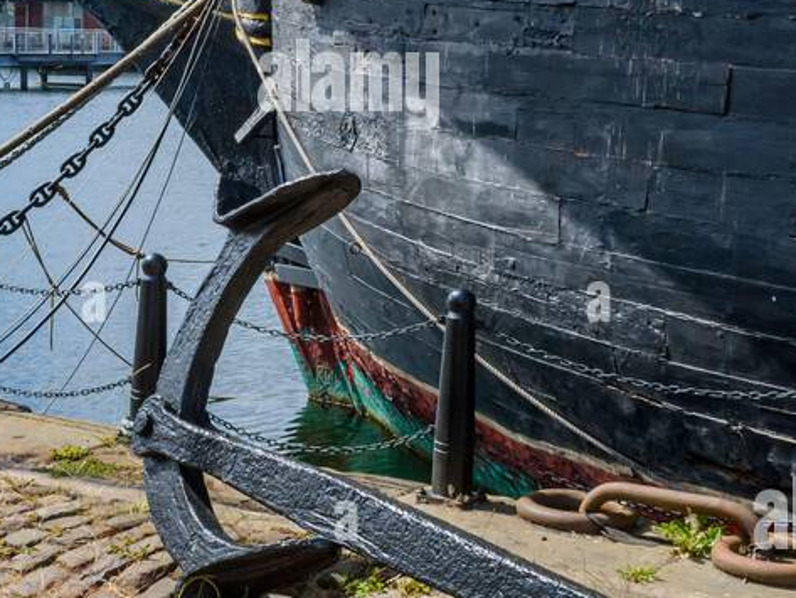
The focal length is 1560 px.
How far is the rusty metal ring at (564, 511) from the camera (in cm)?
593.8
